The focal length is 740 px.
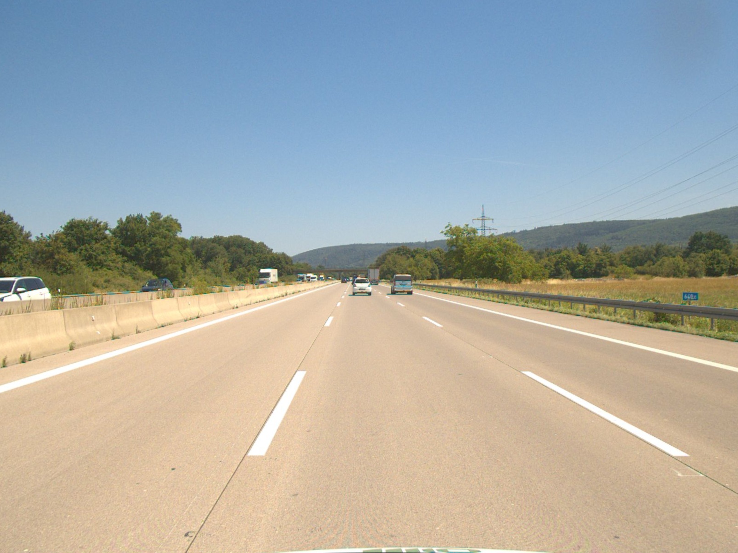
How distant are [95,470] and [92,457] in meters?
0.51

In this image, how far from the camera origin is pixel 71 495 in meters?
5.37

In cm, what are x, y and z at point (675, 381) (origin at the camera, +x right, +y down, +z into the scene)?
(460, 151, 1111)

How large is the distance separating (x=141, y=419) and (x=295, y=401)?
1.98 meters

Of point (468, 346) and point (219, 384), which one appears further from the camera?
point (468, 346)

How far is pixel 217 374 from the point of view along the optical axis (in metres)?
12.0

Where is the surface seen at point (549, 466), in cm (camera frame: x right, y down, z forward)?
(150, 150, 616)

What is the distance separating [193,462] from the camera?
6242 millimetres

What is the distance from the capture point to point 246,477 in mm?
5834

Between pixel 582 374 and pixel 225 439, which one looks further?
pixel 582 374

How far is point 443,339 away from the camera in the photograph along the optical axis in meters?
18.8

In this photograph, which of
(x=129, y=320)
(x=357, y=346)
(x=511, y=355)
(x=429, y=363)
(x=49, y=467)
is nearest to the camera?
(x=49, y=467)

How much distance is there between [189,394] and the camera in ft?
32.5

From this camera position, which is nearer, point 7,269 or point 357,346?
point 357,346

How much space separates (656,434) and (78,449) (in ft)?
18.0

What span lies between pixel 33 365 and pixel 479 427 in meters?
9.12

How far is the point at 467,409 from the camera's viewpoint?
8819 mm

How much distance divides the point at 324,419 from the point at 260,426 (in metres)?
0.73

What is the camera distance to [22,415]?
8.53 m

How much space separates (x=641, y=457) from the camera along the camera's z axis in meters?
6.36

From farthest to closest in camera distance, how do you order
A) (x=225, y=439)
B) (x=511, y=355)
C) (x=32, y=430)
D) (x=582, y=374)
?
(x=511, y=355)
(x=582, y=374)
(x=32, y=430)
(x=225, y=439)

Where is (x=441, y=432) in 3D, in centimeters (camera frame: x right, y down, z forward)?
(73, 149, 747)

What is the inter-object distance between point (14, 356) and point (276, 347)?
17.9ft
